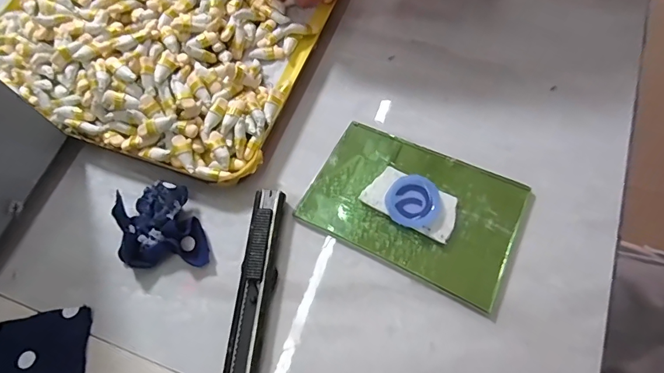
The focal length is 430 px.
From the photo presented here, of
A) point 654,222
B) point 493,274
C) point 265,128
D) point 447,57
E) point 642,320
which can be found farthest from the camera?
point 654,222

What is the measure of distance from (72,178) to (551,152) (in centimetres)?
26.4

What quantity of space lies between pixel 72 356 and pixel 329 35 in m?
0.223

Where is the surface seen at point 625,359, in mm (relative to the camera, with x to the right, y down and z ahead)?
(227, 134, 331)

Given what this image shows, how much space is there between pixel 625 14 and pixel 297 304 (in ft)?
0.868

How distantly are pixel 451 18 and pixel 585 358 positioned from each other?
0.205 meters

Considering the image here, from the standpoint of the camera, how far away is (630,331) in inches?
13.44

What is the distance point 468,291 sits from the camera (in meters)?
0.205

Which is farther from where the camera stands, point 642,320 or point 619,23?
point 642,320

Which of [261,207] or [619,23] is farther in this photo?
[619,23]

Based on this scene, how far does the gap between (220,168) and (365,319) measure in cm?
10.7

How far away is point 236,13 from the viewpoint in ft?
0.865

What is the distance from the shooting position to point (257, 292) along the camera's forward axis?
0.671ft

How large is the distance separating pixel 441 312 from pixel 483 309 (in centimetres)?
1.9

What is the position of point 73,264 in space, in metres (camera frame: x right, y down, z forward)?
(-0.133, 0.040, 0.221)

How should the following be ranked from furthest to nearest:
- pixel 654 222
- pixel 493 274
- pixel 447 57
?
pixel 654 222
pixel 447 57
pixel 493 274

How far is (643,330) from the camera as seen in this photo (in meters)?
0.340

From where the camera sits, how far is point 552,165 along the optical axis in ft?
0.752

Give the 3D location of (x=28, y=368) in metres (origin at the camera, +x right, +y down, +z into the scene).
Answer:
(-0.141, 0.085, 0.199)

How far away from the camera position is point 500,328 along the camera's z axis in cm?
20.0

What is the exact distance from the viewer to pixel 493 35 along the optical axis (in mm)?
264

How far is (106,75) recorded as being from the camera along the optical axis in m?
0.231

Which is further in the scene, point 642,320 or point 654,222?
point 654,222
